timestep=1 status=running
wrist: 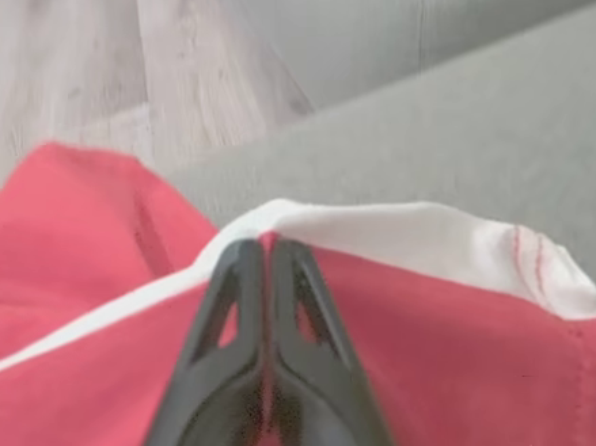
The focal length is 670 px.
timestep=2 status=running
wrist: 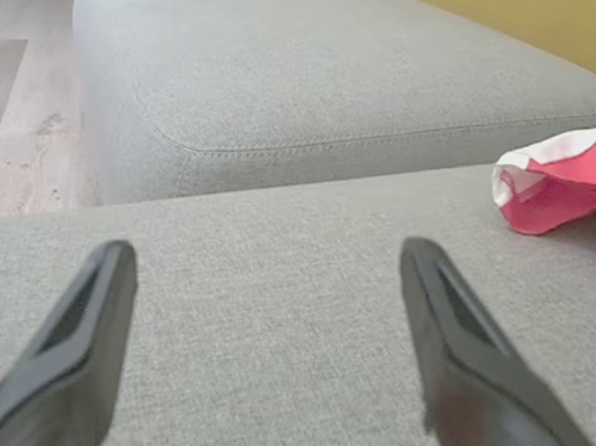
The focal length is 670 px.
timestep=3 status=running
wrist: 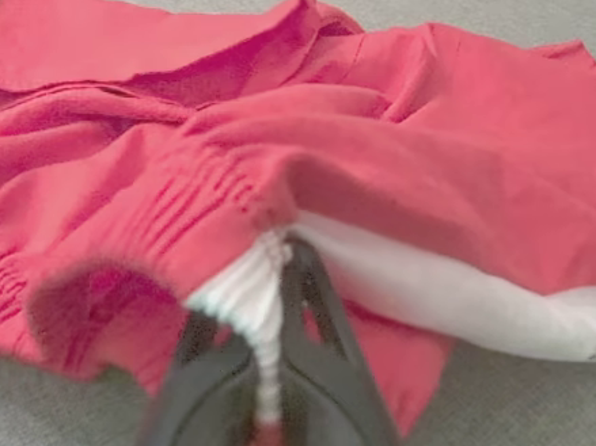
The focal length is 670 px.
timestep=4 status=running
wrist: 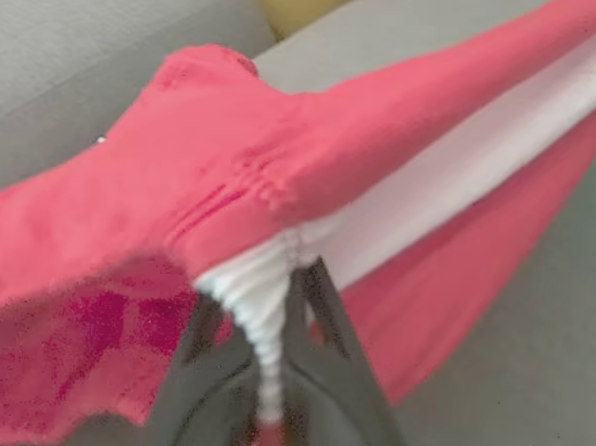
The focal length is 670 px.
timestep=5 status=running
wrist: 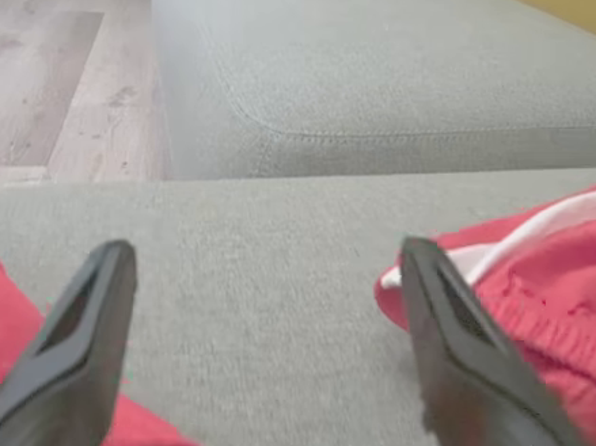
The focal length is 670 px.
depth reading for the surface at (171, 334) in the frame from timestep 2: 26.5 cm.
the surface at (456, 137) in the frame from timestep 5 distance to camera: 59.8 cm.
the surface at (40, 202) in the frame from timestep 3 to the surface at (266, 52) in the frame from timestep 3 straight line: 10.3 cm.
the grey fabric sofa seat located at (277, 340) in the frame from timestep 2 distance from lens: 26.4 cm.
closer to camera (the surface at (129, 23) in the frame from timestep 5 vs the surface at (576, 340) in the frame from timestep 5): The surface at (576, 340) in the frame from timestep 5.
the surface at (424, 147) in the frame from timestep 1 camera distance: 28.5 cm.
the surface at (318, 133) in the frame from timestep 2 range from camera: 59.7 cm.
